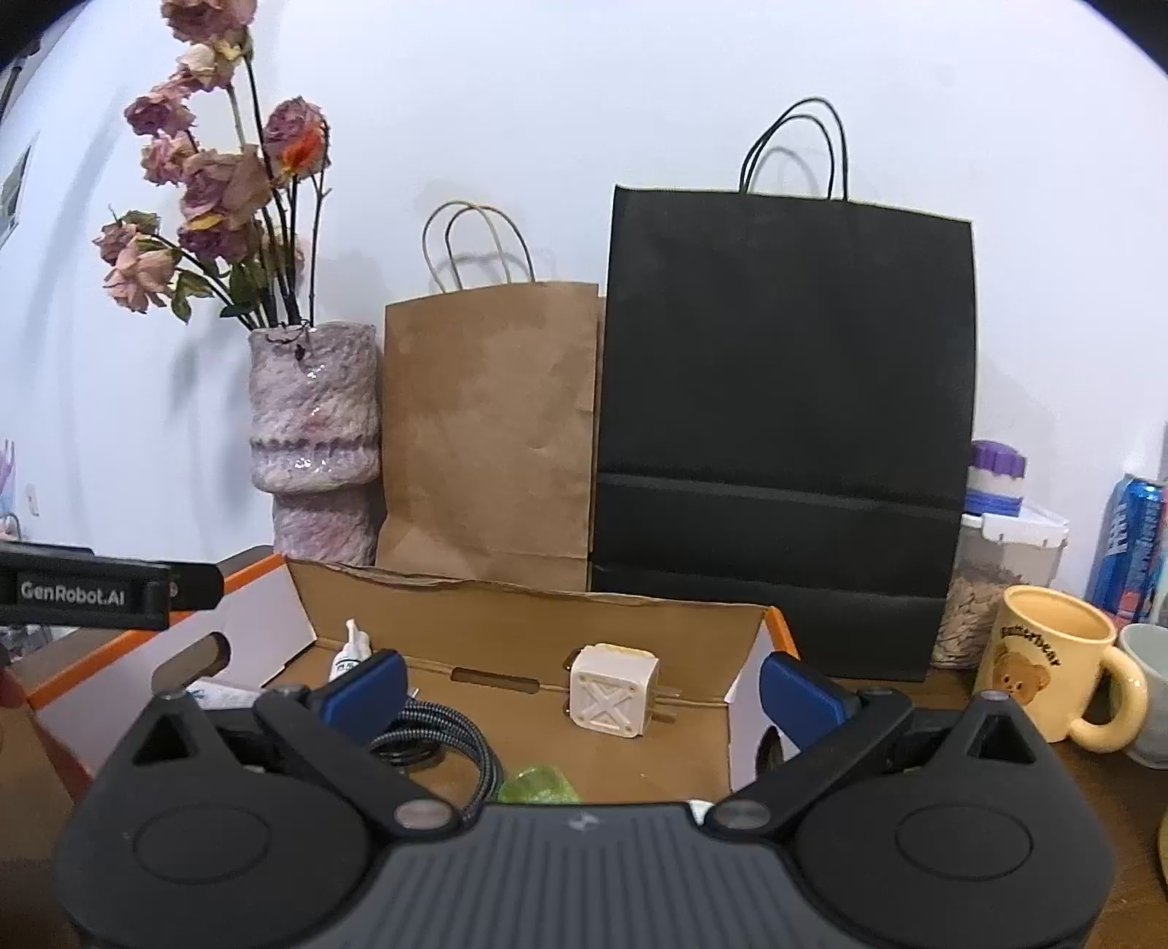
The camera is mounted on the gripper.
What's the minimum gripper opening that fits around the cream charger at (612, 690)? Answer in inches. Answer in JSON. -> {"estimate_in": 1.7}
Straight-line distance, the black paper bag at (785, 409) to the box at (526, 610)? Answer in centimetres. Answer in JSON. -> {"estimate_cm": 19.9}
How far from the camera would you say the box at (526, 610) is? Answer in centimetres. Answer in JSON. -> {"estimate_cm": 31.3}
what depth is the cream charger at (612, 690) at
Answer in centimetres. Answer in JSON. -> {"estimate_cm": 27.3}
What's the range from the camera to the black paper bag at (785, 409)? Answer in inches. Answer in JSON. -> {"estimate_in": 12.4}
